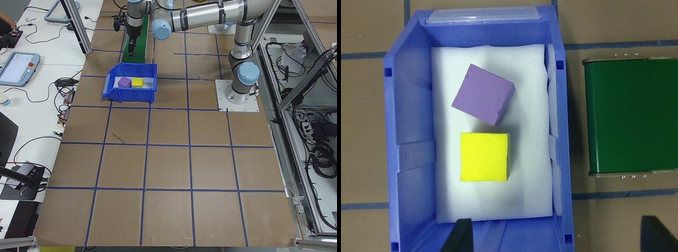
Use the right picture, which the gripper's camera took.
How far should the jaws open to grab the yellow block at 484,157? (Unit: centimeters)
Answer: roughly 6.1 cm
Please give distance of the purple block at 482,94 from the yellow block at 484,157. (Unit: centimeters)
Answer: roughly 8.0 cm
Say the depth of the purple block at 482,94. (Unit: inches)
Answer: roughly 13.9 in
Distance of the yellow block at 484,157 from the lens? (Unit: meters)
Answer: roughly 0.348 m
